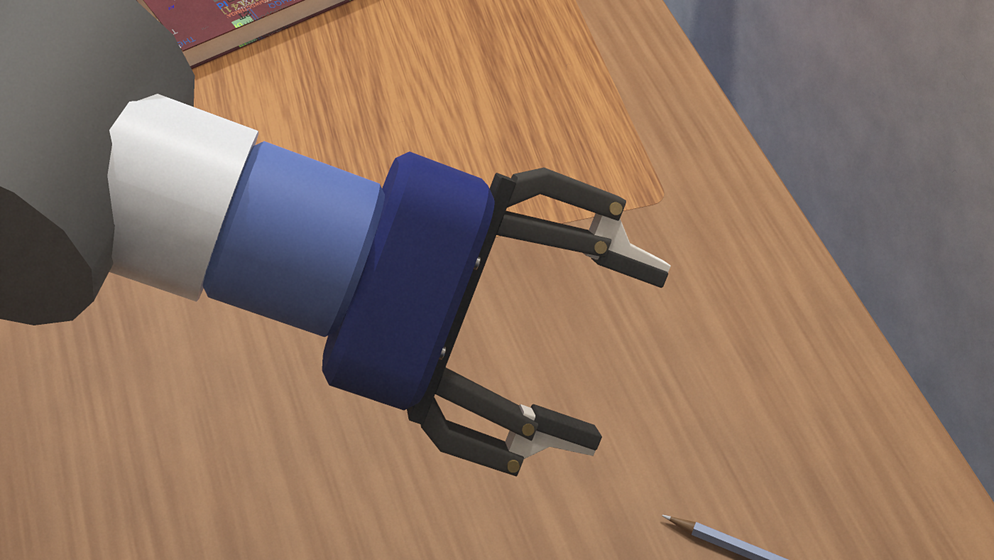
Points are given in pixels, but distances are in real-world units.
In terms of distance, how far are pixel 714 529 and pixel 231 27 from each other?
1.408 feet

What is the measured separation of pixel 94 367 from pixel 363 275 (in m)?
0.281

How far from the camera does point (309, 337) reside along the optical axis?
2.190ft

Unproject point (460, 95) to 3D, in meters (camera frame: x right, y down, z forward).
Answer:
(-0.023, -0.113, 0.777)

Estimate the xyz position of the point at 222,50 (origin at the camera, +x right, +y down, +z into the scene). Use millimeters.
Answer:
(-173, -144, 796)

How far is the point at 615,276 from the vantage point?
69.4 centimetres

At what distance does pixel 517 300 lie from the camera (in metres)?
0.683

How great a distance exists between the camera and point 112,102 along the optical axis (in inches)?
16.26

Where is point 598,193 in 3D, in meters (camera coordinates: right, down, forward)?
(0.036, -0.031, 0.453)

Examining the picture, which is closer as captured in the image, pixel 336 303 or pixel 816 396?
pixel 336 303

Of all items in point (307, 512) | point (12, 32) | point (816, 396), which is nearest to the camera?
point (12, 32)

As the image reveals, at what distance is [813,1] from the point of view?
46.36 inches

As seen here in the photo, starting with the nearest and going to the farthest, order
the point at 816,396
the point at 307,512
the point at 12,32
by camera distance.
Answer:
the point at 12,32
the point at 307,512
the point at 816,396

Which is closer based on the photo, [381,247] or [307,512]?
[381,247]

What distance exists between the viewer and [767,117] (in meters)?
1.331

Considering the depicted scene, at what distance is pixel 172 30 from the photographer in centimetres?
78.5

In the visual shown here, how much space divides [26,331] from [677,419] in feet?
1.129

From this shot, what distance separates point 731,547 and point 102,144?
1.130 feet

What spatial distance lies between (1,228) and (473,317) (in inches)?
12.53

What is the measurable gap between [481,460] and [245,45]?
1.401ft

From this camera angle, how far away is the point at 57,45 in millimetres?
408

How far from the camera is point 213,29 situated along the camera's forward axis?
0.786 meters
